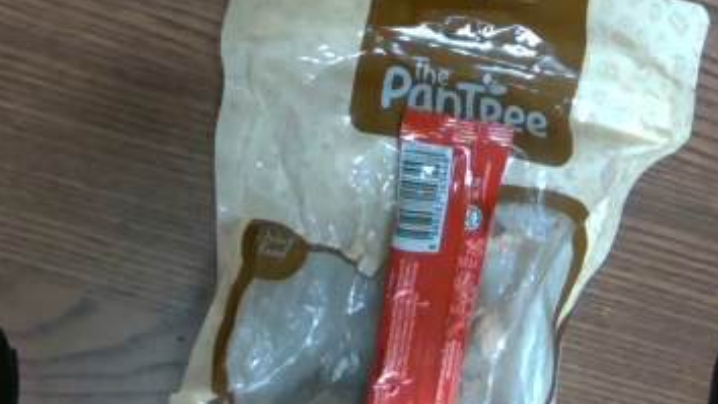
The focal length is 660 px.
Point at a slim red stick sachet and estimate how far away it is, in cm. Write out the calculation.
Pixel: (428, 313)
Edges: (384, 299), (472, 315)
Size in pixels = sqrt((472 - 384)**2 + (315 - 299)**2) = 89 px
True size ~ 2.8 cm
Distance = focal length * true size / size in pixels = 660 * 2.8 / 89 = 20.8 cm
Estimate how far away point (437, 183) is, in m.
0.196
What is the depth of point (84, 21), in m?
0.221
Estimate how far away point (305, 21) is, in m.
0.202
